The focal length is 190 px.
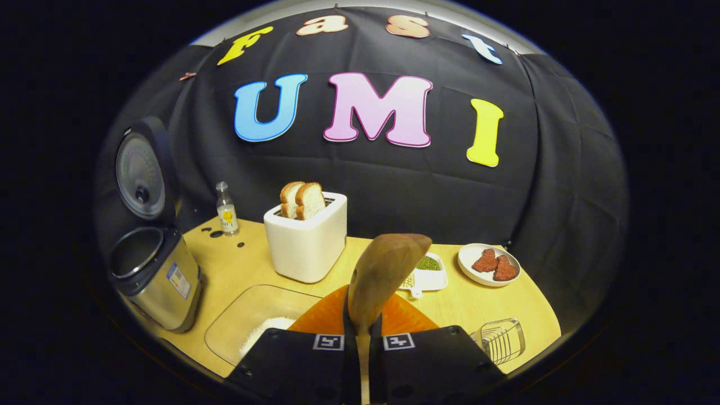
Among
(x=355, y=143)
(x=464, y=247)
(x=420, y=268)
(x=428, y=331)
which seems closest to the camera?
(x=428, y=331)

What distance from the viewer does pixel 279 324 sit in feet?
0.693

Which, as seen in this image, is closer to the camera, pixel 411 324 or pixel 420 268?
pixel 411 324

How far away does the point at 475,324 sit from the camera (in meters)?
0.221

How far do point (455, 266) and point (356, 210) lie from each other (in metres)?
0.399

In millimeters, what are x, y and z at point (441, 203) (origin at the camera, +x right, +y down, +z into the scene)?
(305, -16, 632)

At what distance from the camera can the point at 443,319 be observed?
0.823 feet

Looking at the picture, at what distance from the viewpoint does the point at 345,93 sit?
503 millimetres

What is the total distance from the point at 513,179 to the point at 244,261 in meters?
1.055

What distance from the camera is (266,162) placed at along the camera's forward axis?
0.589 meters

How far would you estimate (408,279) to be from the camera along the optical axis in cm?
37.0

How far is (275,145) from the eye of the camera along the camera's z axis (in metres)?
0.568

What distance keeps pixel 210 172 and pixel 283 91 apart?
1.628 feet

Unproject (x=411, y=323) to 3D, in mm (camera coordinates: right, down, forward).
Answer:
(28, 73, 77)

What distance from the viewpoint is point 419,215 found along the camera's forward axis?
2.140 feet

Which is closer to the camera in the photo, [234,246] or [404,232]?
[234,246]

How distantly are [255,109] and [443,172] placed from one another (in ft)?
2.515

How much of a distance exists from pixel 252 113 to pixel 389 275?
759 millimetres

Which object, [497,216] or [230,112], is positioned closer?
[230,112]

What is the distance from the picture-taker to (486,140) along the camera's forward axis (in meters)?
0.536

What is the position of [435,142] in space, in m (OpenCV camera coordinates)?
(0.260, -0.258, 0.556)

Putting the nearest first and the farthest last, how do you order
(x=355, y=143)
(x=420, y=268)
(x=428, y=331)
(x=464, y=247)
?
(x=428, y=331)
(x=420, y=268)
(x=464, y=247)
(x=355, y=143)

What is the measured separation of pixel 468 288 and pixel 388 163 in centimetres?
49.3
